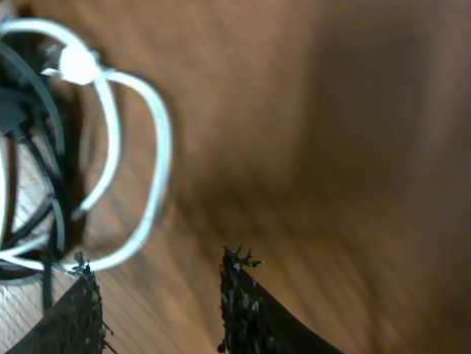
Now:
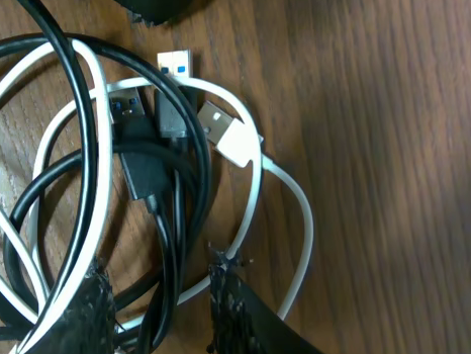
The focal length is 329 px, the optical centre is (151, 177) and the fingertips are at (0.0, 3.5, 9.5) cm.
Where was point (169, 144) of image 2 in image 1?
[17, 85]
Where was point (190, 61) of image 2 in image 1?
[12, 7]
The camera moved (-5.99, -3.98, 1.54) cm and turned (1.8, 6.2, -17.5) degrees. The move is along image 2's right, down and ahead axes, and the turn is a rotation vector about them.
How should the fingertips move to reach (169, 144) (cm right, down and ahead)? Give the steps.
Same point in image 1: (17, 85)
Lens distortion: small
Corrected for the turn = (17, 85) rotated by (-1.8, -6.2, 17.5) degrees = (10, 49)
Shift in x = 10 - 169 = -159 px
Pixels from centre = 10 - 151 = -141 px
Depth = (focal length * move right - pixels from centre * move ahead) / shift = (329 * (-5.99) - (-141) * 1.54) / (-159) = (-1970.71 - (-217.14)) / (-159) = -1753.57 / (-159) = 11.0 cm
Right of the camera = (x - centre x) * depth / focal length = (169 - 151) * 11.0 / 329 = 0.6 cm
Down from the camera = (y - centre y) * depth / focal length = (144 - 177) * 11.0 / 329 = -1.1 cm
From the fingertips = (right, down, depth) - fingertips = (0.6, -1.1, 11.0) - (0.0, 3.5, 9.5) = (0.6, -4.6, 1.5) cm
Would the fingertips close on that exact spot? no
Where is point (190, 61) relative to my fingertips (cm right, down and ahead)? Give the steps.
Same point in image 1: (12, 7)
Lens distortion: small
Corrected for the turn = (12, 7) rotated by (-1.8, -6.2, 17.5) degrees = (30, -27)
Shift in x = 30 - 190 = -160 px
Pixels from centre = 30 - 151 = -121 px
Depth = (focal length * move right - pixels from centre * move ahead) / shift = (329 * (-5.99) - (-121) * 1.54) / (-160) = (-1970.71 - (-186.34)) / (-160) = -1784.37 / (-160) = 11.2 cm
Right of the camera = (x - centre x) * depth / focal length = (190 - 151) * 11.2 / 329 = 1.3 cm
Down from the camera = (y - centre y) * depth / focal length = (61 - 177) * 11.2 / 329 = -3.9 cm
From the fingertips = (right, down, depth) - fingertips = (1.3, -3.9, 11.2) - (0.0, 3.5, 9.5) = (1.3, -7.4, 1.7) cm
Would the fingertips close on that exact spot? no
